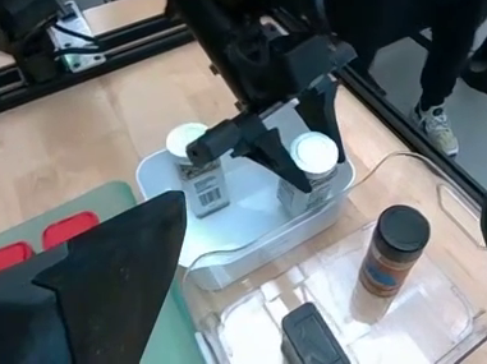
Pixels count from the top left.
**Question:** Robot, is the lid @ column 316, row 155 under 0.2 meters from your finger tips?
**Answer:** No.

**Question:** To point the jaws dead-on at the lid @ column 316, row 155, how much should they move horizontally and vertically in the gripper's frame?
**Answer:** Right by 0.009 meters; down by 0.101 meters.

